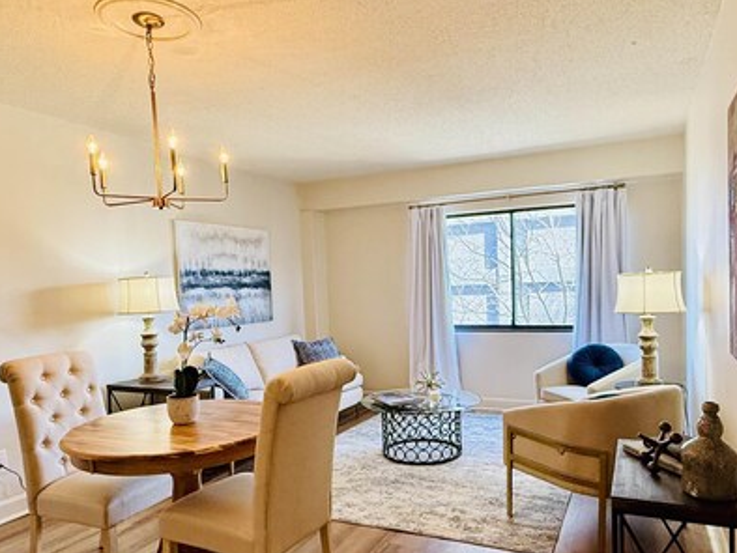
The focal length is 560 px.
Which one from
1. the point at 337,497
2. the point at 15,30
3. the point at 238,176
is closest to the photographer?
the point at 15,30

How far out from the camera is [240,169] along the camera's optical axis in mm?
5282

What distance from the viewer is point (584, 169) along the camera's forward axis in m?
4.82

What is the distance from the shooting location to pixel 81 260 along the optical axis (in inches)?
150

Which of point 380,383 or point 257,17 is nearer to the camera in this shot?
point 257,17

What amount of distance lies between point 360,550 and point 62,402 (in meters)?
1.60

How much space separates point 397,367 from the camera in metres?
6.03

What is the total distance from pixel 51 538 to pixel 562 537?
268cm

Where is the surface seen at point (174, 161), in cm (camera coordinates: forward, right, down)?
(211, -71, -42)

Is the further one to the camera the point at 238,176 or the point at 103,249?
the point at 238,176

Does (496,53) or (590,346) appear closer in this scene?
(496,53)

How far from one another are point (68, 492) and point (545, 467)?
222cm

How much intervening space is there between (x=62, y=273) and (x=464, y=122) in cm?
289

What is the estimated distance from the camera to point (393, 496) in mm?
3292

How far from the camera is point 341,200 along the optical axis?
595 centimetres

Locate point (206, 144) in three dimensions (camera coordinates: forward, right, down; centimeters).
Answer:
(440, -124, -100)

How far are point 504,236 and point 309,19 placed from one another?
11.6ft

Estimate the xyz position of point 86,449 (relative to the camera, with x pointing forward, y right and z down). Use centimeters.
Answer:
(199, -101, 63)

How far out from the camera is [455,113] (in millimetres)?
3771

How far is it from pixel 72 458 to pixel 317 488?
89cm

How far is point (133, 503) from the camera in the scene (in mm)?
2350

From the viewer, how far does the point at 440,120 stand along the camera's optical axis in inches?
155

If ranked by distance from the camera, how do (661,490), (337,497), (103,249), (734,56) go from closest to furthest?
1. (661,490)
2. (734,56)
3. (337,497)
4. (103,249)
